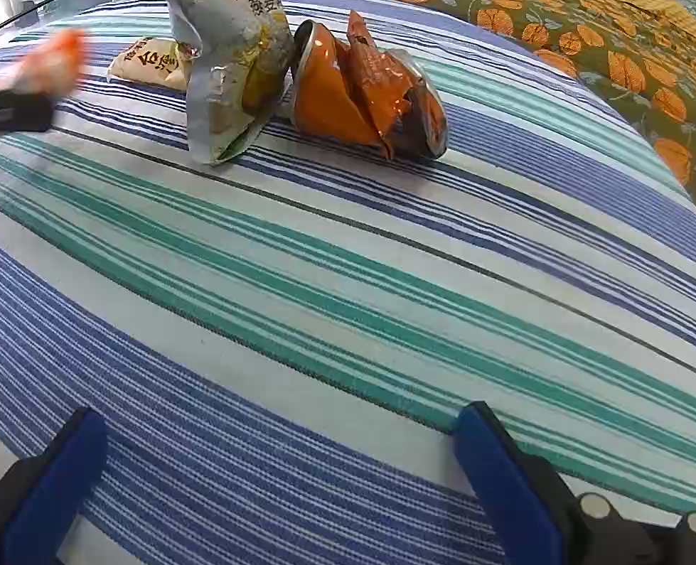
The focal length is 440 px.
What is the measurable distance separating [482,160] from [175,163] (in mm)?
144

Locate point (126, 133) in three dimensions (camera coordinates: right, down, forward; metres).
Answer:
(-0.109, -0.078, 0.192)

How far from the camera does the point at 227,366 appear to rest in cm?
12.1

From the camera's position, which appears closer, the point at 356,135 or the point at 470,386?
the point at 470,386

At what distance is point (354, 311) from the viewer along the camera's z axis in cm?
13.8

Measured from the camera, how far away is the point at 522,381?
0.128 metres

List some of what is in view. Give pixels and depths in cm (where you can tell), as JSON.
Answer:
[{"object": "pumpkin-print quilt", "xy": [667, 98]}, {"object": "striped sheet", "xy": [348, 291], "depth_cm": 14.3}]

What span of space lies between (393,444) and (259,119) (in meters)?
0.150

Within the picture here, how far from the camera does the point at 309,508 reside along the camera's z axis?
98 millimetres

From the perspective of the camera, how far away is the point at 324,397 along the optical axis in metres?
0.118

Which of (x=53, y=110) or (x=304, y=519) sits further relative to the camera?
(x=53, y=110)

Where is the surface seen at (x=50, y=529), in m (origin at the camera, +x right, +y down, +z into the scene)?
(-0.059, 0.051, 0.064)

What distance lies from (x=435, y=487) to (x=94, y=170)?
0.614ft

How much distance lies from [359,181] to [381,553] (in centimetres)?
13.9

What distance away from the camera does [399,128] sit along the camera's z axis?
0.157 meters

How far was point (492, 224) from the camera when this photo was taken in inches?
6.76

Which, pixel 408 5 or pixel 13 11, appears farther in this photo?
pixel 13 11

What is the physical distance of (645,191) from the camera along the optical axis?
0.702 ft
